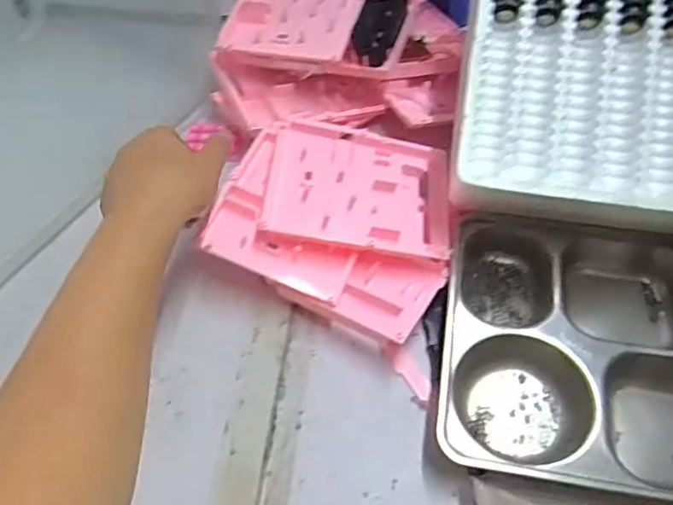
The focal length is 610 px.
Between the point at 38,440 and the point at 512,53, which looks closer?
the point at 38,440

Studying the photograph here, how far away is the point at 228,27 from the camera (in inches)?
24.06

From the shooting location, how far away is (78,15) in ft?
2.483

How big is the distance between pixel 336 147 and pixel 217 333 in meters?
0.198

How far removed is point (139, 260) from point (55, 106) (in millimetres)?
512

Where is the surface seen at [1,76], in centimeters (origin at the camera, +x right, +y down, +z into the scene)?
(-40.4, -21.3, 73.1)

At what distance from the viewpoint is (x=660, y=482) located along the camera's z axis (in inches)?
17.07

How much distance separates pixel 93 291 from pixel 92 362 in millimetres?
41

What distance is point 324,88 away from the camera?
0.628m

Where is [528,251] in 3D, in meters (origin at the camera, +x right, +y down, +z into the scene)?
(0.167, -0.001, 0.529)

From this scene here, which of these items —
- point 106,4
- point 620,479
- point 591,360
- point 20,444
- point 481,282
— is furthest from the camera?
point 106,4

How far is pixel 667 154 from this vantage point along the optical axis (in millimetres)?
472

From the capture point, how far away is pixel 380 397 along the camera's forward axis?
0.470 meters

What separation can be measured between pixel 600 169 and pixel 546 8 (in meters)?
0.139

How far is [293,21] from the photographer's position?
2.004ft

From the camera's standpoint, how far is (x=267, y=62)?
2.030 ft

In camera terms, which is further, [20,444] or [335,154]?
[335,154]

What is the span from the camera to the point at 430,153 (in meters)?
0.577

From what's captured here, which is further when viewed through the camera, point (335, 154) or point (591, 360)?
point (335, 154)

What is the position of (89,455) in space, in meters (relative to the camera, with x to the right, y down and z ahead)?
(-0.121, 0.100, 0.297)

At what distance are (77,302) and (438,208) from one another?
13.13 inches

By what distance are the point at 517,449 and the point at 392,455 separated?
0.301 feet

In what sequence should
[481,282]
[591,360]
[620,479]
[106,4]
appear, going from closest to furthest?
[620,479] < [591,360] < [481,282] < [106,4]
